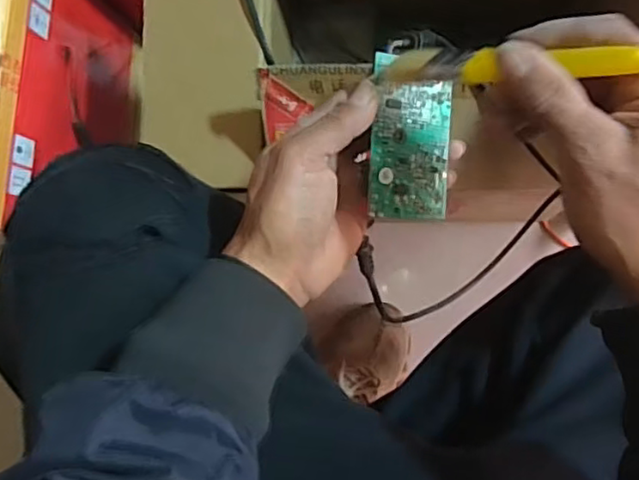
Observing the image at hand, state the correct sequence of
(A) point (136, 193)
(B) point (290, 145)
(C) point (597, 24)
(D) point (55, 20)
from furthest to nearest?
(D) point (55, 20)
(A) point (136, 193)
(B) point (290, 145)
(C) point (597, 24)

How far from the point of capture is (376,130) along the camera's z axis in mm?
382

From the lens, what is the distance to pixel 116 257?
0.39 m

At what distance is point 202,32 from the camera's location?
0.62 meters

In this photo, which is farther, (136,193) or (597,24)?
(136,193)

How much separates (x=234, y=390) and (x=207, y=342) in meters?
0.03

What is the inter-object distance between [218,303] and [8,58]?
0.41 meters

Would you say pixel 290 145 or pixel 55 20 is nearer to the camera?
pixel 290 145

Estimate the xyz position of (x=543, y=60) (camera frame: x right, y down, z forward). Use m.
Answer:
(0.103, -0.082, 0.273)

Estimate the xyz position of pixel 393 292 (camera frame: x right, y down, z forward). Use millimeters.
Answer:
(112, 75, 902)

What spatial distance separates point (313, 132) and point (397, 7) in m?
0.33

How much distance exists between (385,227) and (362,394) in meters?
0.26

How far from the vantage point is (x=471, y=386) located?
0.56 meters

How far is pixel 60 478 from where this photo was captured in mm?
307

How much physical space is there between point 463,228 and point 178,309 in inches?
22.36

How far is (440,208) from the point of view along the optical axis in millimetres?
403

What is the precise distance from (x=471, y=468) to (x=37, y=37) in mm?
573

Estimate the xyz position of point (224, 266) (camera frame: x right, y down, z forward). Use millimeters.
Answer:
(-48, 14, 368)

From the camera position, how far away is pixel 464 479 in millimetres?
398

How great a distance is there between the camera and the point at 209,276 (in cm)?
36.5

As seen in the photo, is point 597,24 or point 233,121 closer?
point 597,24

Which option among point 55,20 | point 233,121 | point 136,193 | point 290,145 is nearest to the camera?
point 290,145

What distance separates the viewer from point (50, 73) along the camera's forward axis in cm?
69.0
